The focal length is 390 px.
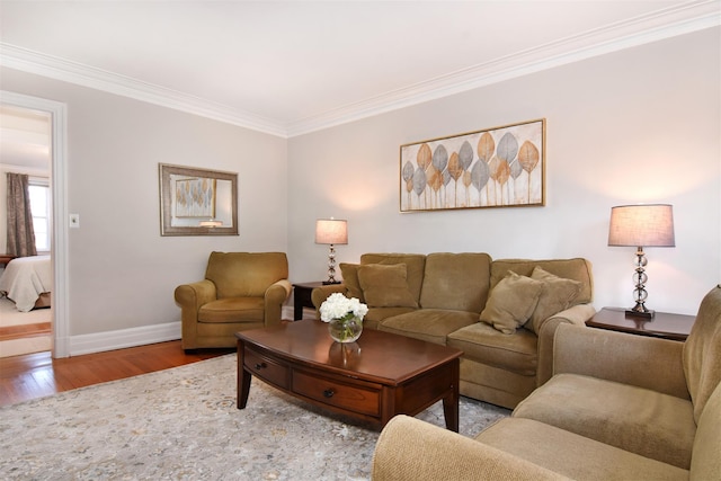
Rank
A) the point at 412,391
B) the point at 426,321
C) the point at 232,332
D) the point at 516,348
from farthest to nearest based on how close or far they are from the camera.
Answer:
the point at 232,332 > the point at 426,321 > the point at 516,348 > the point at 412,391

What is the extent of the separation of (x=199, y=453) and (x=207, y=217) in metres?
2.93

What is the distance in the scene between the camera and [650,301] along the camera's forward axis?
2.69 metres

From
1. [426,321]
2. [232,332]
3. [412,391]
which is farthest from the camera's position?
[232,332]

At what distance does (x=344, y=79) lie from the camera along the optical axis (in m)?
3.62

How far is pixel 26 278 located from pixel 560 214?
668 centimetres

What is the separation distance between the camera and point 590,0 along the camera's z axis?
2.40m

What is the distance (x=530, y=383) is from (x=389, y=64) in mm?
2625

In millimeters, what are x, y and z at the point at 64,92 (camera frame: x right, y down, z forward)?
(-2572, -1283, 3416)

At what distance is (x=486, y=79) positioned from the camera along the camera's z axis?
3.41m

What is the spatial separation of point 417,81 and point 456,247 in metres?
1.58

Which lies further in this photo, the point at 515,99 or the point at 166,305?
the point at 166,305

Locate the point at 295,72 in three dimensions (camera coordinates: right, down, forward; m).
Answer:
(-0.57, -1.48, 3.46)

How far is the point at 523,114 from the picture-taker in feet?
10.6

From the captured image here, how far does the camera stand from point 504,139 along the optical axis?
3.30 metres

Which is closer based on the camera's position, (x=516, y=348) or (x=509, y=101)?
(x=516, y=348)

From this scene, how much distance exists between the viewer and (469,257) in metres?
3.28

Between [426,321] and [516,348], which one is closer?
[516,348]

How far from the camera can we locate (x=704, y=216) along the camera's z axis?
2490 mm

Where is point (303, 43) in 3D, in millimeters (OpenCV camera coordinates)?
(-424, -1469, 2928)

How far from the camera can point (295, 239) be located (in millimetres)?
5086

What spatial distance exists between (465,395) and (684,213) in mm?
1856

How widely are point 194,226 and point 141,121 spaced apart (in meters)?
1.16
